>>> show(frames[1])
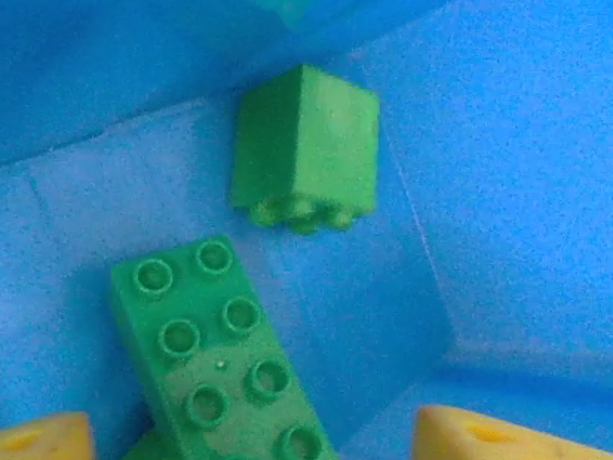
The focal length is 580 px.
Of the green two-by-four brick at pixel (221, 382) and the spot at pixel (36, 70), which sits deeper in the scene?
green two-by-four brick at pixel (221, 382)
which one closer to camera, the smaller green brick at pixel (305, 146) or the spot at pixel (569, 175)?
smaller green brick at pixel (305, 146)
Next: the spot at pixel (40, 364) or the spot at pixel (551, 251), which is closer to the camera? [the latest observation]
spot at pixel (40, 364)
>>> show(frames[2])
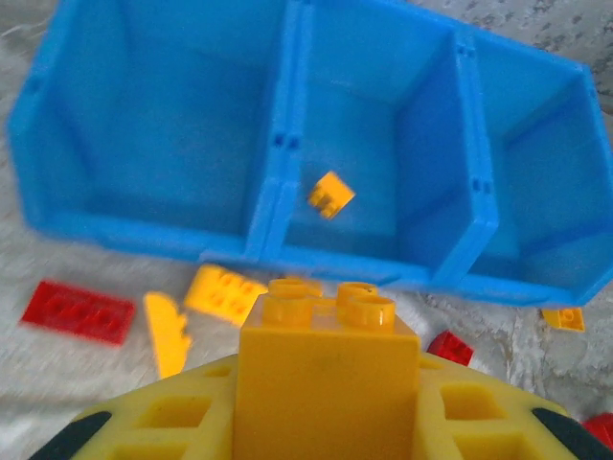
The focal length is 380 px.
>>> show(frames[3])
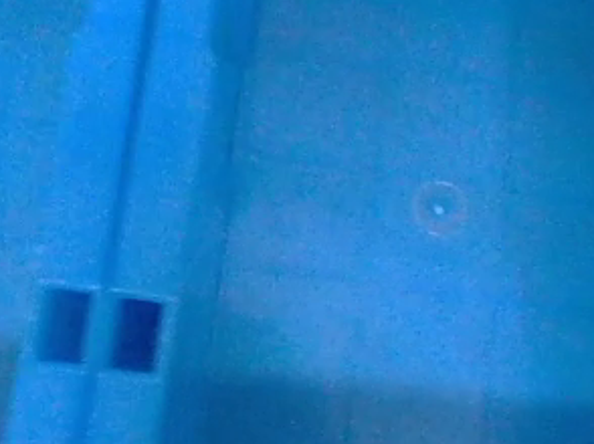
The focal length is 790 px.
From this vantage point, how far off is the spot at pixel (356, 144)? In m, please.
0.239
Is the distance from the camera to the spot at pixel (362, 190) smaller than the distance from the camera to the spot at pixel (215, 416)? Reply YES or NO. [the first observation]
NO.
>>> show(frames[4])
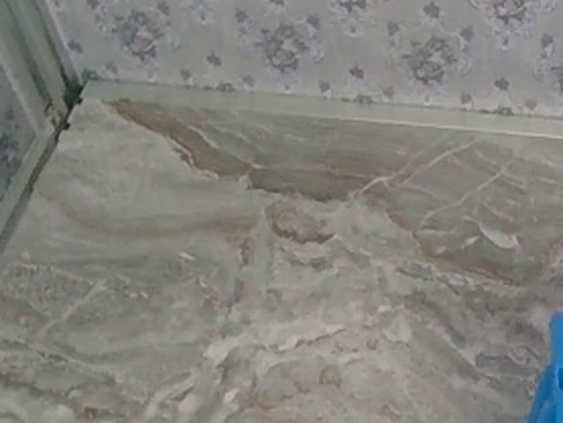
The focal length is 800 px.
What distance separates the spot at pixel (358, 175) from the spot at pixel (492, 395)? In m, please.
0.199
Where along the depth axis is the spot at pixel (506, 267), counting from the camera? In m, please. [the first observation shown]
0.217
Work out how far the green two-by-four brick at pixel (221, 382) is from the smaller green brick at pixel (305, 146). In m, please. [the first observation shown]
0.068
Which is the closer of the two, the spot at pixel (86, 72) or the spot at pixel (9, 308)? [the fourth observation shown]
spot at pixel (9, 308)
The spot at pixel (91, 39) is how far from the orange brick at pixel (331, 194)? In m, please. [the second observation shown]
0.220
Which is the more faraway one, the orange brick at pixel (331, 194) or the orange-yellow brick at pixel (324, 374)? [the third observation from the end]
orange brick
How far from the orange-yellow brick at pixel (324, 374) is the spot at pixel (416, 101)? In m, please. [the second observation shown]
0.364
